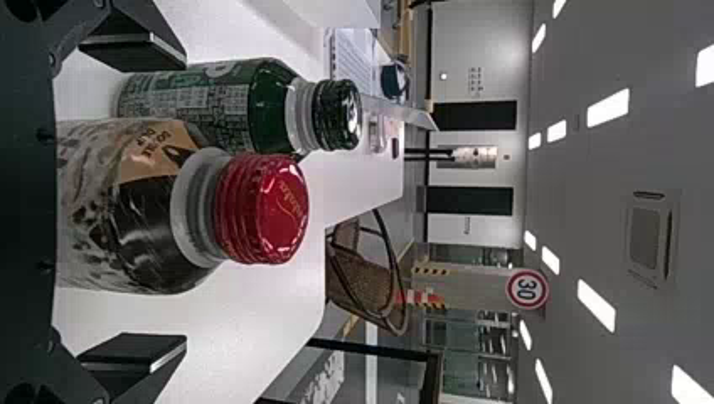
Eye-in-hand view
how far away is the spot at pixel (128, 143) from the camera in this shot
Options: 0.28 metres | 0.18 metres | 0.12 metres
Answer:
0.12 metres
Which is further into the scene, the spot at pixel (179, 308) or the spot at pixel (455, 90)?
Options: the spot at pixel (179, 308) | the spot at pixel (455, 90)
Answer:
the spot at pixel (455, 90)
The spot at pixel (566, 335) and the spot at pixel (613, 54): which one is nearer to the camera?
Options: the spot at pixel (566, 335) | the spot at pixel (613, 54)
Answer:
the spot at pixel (613, 54)
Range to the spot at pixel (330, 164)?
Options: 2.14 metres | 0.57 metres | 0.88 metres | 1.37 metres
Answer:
0.88 metres
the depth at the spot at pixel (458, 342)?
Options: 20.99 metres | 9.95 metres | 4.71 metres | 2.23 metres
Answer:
9.95 metres
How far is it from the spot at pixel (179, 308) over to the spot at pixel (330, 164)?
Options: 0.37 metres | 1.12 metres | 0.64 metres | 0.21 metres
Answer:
0.64 metres
